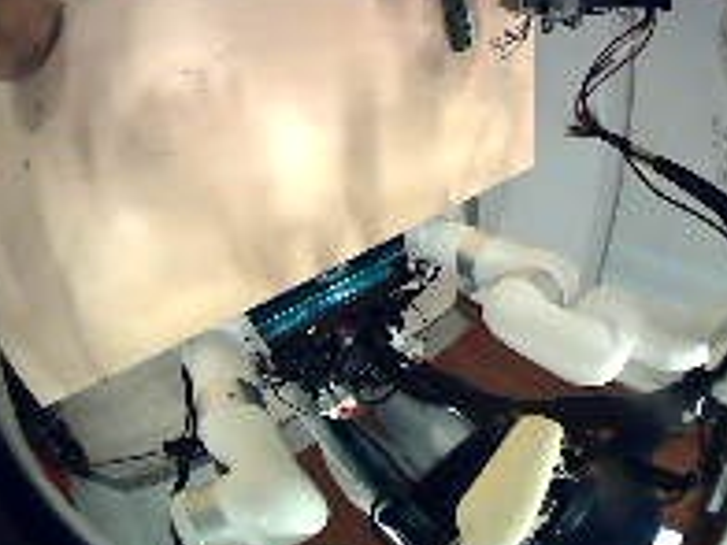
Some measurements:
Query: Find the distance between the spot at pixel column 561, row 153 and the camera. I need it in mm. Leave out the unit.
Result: 895
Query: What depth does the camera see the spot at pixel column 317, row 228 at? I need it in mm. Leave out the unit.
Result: 415
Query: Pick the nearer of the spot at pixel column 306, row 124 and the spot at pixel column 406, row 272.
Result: spot at pixel column 306, row 124
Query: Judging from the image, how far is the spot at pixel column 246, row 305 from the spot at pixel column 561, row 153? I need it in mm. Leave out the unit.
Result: 1210
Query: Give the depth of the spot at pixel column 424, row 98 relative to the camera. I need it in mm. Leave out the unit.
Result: 385
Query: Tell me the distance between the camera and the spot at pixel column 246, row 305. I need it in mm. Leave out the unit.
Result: 422
